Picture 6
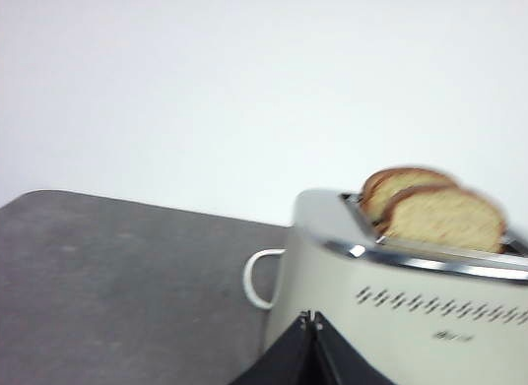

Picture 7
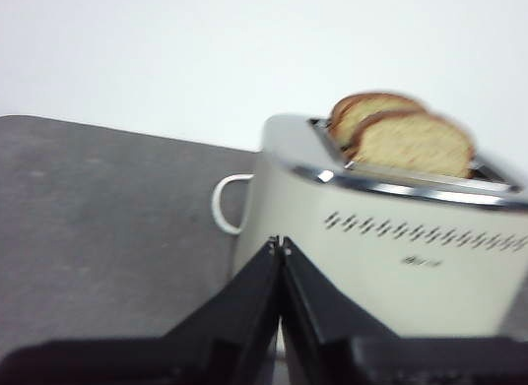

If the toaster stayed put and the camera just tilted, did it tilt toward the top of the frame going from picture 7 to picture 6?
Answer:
Yes
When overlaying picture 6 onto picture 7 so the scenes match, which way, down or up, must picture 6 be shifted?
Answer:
Up
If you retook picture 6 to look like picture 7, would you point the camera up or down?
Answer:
Down
